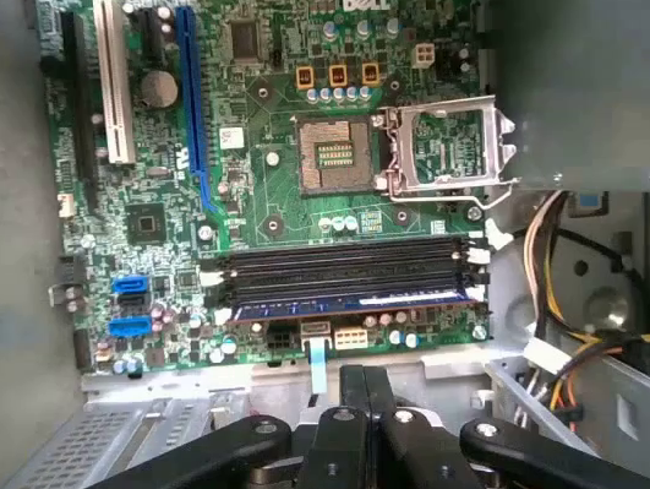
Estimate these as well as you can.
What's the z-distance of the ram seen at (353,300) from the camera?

around 27.0 centimetres

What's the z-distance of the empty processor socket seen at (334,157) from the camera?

around 27.3 centimetres

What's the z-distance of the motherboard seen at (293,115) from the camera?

around 27.0 centimetres

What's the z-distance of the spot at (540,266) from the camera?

around 28.9 centimetres

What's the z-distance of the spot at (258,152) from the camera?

around 27.2 centimetres

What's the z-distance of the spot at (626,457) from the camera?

around 24.3 centimetres

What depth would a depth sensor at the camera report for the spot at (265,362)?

around 28.8 centimetres

